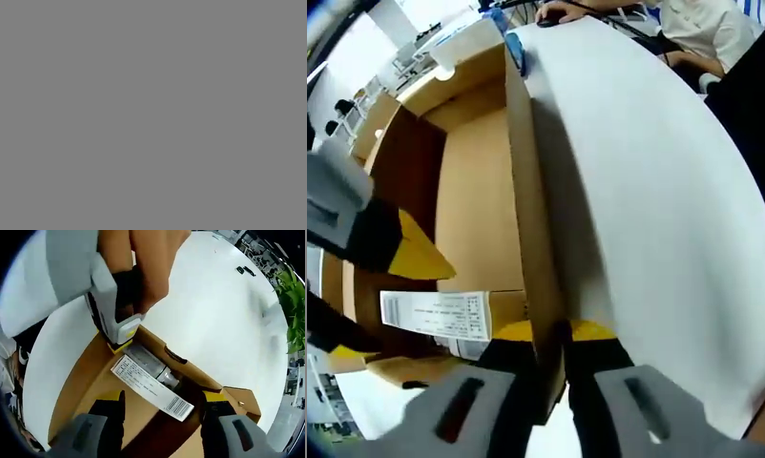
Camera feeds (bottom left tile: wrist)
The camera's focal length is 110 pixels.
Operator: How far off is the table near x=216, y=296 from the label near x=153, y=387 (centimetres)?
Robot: 29.9 centimetres
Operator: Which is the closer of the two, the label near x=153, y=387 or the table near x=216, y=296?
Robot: The label
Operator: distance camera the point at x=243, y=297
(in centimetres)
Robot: 28.3 centimetres
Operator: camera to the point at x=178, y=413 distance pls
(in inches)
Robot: 4.6 inches
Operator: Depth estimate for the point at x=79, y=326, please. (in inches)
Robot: 7.5 inches
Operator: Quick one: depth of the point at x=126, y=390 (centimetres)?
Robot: 17.4 centimetres
